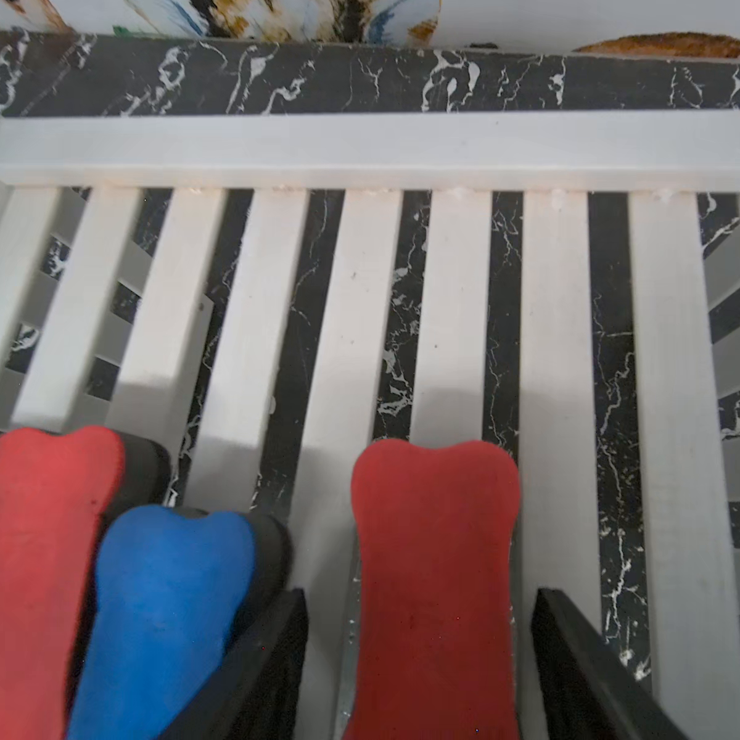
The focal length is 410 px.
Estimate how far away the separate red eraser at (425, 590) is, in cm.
8.3
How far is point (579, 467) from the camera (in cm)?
10.9
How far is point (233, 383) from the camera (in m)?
0.125
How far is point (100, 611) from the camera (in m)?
0.091
